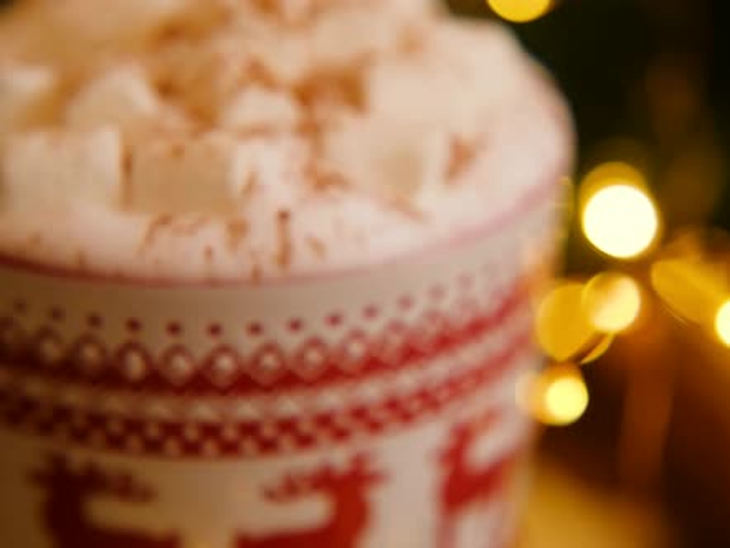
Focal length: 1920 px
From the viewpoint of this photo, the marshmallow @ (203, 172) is 0.255 metres away.
